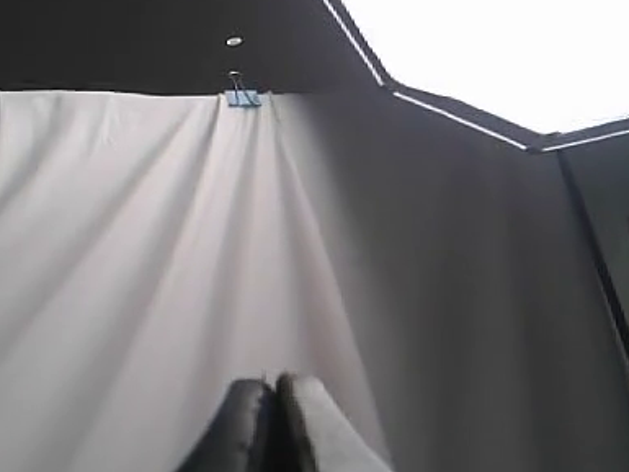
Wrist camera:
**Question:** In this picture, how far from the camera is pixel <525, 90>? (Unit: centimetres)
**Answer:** about 104.8 cm

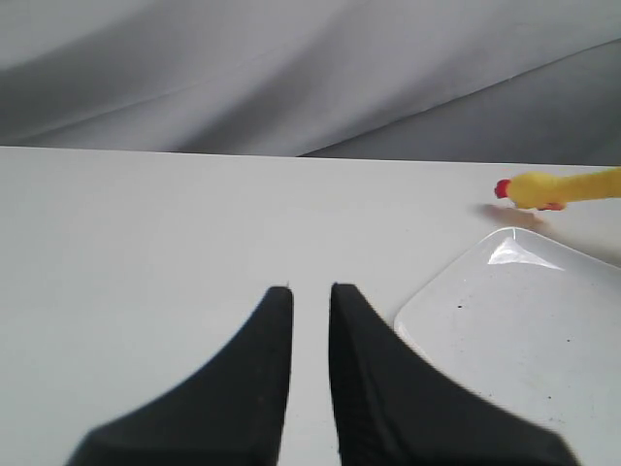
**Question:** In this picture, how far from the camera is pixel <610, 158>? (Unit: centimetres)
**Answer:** about 86.0 cm

